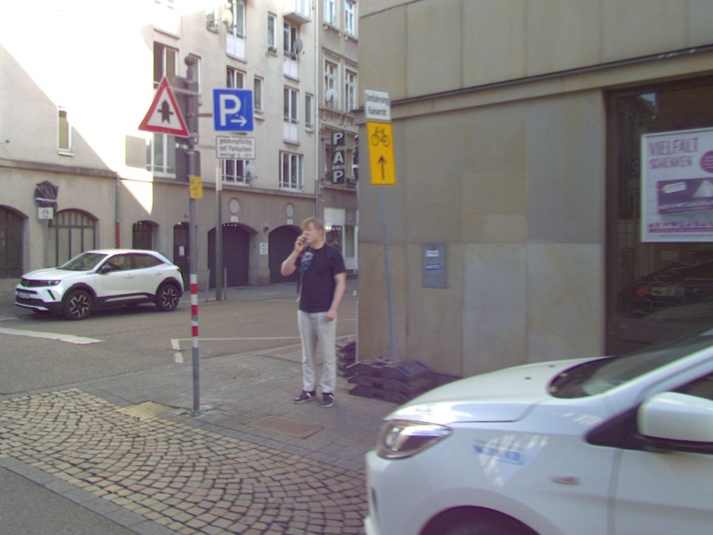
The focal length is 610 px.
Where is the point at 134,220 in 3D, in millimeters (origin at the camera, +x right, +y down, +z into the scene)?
(-6789, -1386, 17868)

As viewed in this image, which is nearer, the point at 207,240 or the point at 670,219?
the point at 670,219

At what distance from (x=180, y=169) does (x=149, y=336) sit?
9970 millimetres

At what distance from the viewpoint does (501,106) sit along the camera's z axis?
5.90 m

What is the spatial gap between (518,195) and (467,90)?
3.61 ft

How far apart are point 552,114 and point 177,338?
729 cm

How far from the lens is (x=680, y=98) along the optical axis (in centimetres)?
521

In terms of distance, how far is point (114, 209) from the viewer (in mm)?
17193

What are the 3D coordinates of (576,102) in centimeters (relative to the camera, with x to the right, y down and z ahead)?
(186, -139, 556)

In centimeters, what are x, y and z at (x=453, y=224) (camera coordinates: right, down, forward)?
(93, -42, 619)

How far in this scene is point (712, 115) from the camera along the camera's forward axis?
5.17 meters

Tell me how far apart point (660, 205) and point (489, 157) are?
143cm

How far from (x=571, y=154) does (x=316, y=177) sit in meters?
21.1

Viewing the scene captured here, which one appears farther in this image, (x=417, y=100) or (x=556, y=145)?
(x=417, y=100)

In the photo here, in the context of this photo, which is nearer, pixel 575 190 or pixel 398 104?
pixel 575 190

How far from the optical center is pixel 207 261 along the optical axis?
20.7 m

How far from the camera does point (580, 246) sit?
5.57m

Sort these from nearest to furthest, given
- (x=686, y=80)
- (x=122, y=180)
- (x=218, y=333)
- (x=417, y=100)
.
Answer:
(x=686, y=80), (x=417, y=100), (x=218, y=333), (x=122, y=180)

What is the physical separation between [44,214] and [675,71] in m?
14.4

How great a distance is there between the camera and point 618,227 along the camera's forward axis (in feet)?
18.1

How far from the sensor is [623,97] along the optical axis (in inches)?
217

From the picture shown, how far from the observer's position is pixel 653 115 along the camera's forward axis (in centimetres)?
530

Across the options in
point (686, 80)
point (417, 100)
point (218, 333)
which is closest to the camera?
point (686, 80)
